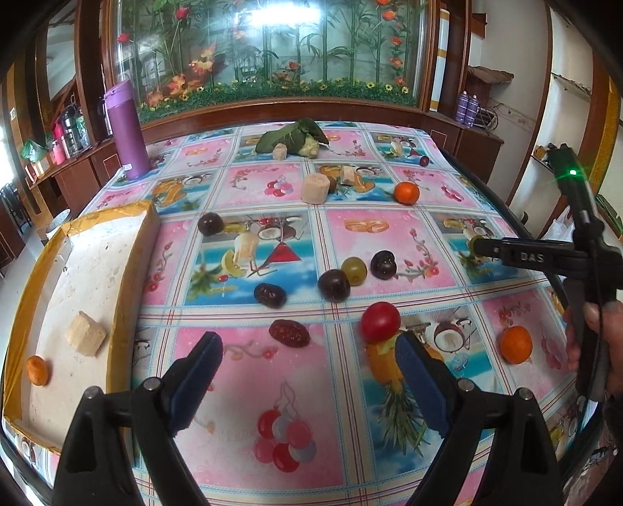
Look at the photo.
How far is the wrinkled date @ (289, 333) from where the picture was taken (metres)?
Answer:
approximately 0.164 metres
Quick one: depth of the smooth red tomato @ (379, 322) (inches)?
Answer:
approximately 6.3 inches
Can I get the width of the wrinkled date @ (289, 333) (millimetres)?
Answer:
approximately 19 millimetres
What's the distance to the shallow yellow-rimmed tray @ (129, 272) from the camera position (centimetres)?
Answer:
approximately 17.0 centimetres
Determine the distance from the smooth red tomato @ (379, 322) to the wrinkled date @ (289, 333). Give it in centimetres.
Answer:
approximately 6.4 centimetres
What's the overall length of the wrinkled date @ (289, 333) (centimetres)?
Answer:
approximately 3.0 centimetres
